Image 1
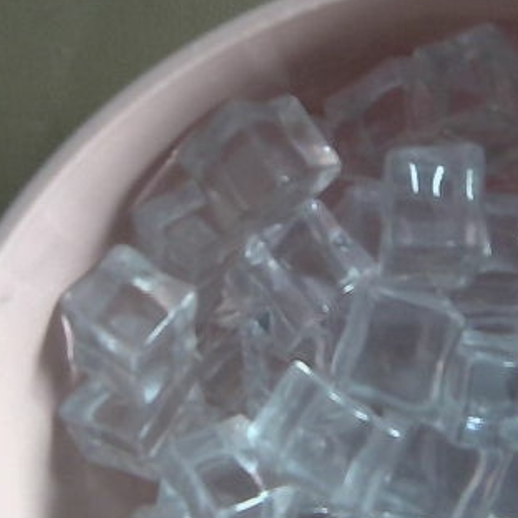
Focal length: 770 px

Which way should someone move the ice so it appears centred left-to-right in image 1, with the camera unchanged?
Left

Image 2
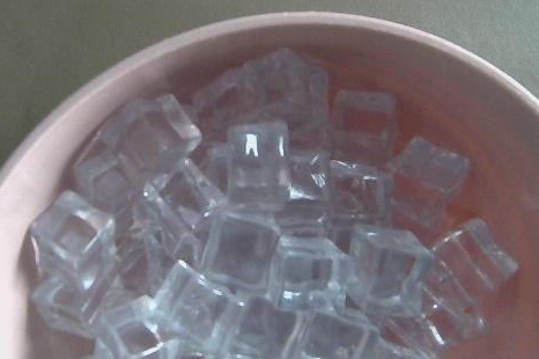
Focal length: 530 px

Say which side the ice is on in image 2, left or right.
Right

